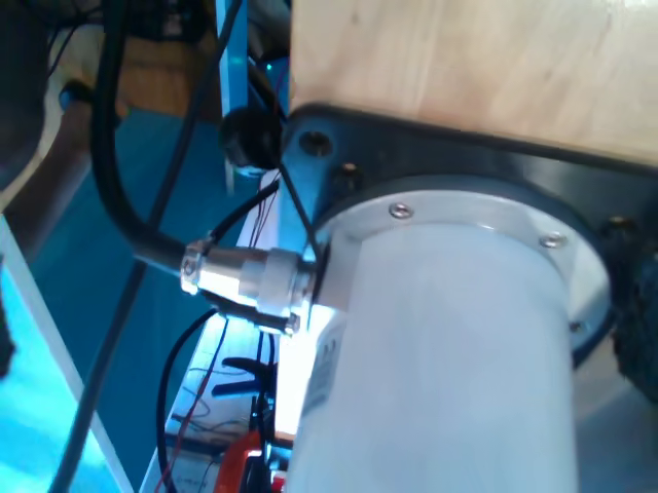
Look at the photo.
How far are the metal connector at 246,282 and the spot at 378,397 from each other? around 7.3 cm
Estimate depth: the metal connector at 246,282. around 23.0 cm
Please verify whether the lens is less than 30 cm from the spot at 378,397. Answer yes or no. yes
